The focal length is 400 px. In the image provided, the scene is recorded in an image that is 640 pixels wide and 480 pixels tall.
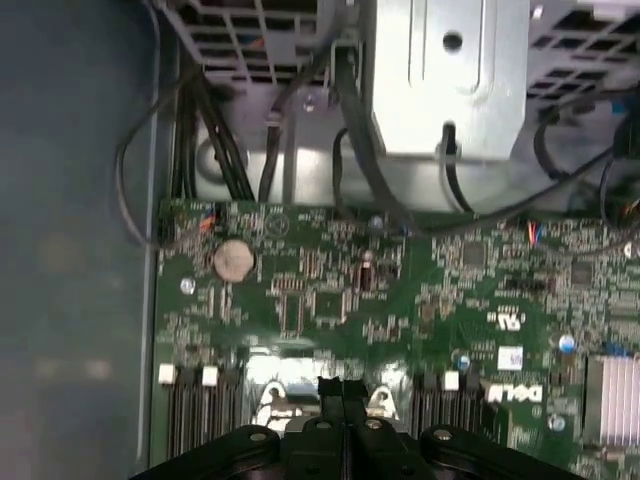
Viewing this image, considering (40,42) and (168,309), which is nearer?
(40,42)

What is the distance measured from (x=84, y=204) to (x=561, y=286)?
0.23 m

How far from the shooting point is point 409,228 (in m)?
0.18

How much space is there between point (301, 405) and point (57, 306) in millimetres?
123

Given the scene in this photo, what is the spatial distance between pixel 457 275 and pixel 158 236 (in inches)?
6.05

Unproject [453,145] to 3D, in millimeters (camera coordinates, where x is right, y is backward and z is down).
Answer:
(42, -125, -31)

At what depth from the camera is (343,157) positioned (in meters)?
0.22

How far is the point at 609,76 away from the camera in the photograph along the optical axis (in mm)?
179

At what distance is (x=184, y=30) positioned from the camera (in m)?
0.16

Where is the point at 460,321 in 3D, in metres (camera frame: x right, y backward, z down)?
(0.074, -0.207, 0.040)

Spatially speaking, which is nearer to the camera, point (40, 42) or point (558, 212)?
point (40, 42)

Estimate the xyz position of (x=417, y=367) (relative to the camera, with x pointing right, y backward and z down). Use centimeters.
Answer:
(5.1, -20.7, 6.4)

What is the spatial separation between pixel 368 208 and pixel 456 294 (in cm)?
6.4

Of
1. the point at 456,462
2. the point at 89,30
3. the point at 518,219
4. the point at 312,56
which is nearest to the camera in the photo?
the point at 456,462

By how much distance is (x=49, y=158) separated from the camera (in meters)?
0.12

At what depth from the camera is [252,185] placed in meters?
0.22

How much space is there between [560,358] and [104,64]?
251 millimetres

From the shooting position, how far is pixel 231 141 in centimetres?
21.1

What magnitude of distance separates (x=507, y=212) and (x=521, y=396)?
0.322ft

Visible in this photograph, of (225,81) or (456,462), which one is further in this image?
(225,81)

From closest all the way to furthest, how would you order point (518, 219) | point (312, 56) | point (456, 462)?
1. point (456, 462)
2. point (312, 56)
3. point (518, 219)

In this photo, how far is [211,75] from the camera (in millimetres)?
200

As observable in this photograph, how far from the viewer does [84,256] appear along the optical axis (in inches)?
5.66
